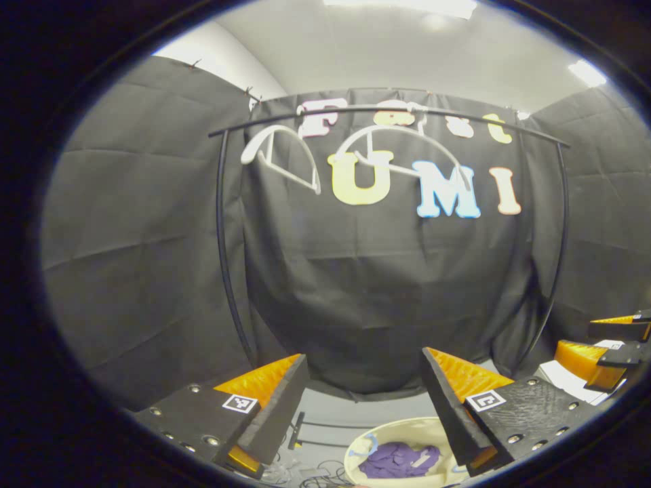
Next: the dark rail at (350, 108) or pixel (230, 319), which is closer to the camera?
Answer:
The dark rail at (350, 108) and pixel (230, 319) differ in depth, and the closer of them is the dark rail at (350, 108).
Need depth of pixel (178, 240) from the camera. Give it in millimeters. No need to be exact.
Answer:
The camera is separated from pixel (178, 240) by 775 millimetres.
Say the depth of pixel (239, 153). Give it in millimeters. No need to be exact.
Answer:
Relative to the camera, pixel (239, 153) sits at a depth of 1080 millimetres.
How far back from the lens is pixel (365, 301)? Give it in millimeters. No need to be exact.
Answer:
The estimated depth of pixel (365, 301) from the camera is 838 millimetres.
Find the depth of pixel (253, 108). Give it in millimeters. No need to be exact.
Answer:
Relative to the camera, pixel (253, 108) sits at a depth of 1130 millimetres.
